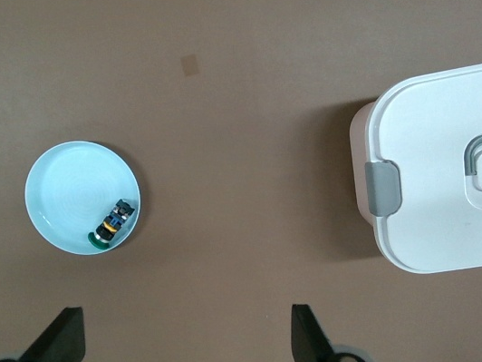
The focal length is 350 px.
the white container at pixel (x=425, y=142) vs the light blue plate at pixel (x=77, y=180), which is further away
The light blue plate.
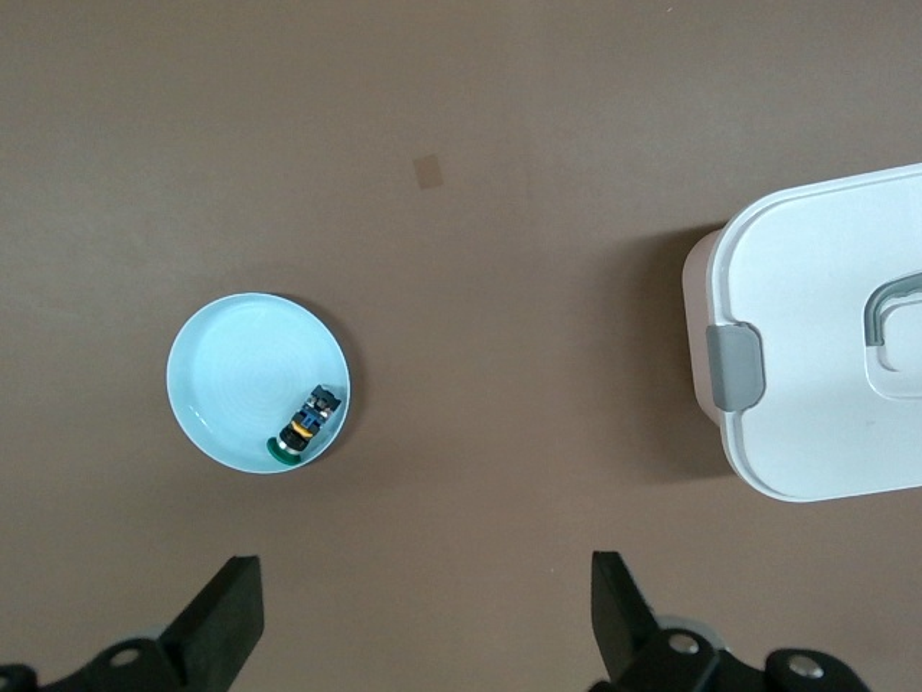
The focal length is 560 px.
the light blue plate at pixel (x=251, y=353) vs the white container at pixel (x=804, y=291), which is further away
The light blue plate.
